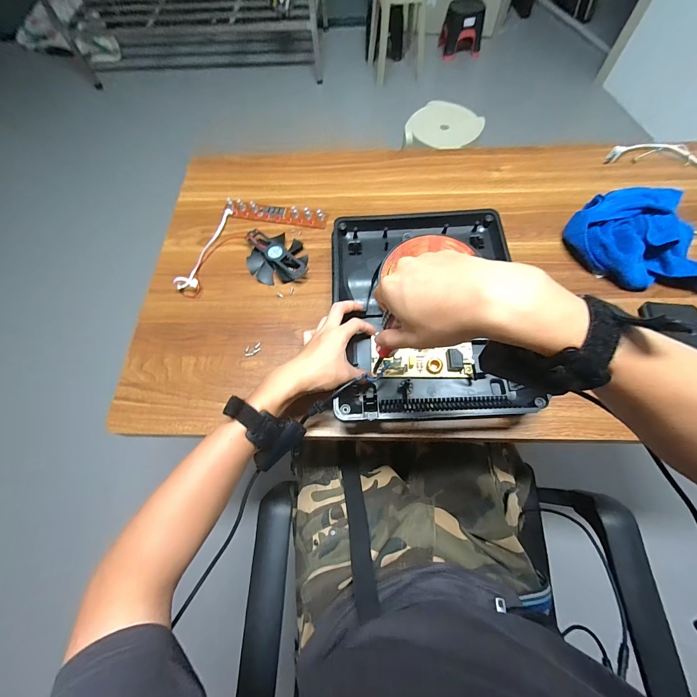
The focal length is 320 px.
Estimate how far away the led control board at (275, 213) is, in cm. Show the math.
Opposite edges: (226, 207), (325, 219)
Physical span: about 19.1 cm
Span in pixels = sqrt((325 - 226)^2 + (219 - 207)^2) = 100 px
Depth = focal length * physical span / span in pixels = 320 * 19.1 / 100 = 61.1 cm
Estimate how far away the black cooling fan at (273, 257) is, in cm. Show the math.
Opposite edges: (246, 259), (308, 259)
Physical span: about 10.9 cm
Span in pixels = 308 - 246 = 62 px
Depth = focal length * physical span / span in pixels = 320 * 10.9 / 62 = 56.3 cm
